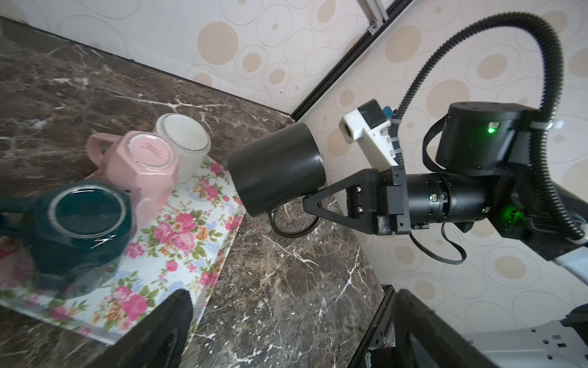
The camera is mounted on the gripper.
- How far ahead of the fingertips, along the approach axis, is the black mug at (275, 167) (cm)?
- Close to 14.2 centimeters.
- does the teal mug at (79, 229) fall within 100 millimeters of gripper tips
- No.
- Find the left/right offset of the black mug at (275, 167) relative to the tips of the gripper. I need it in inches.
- 0.6 inches left.
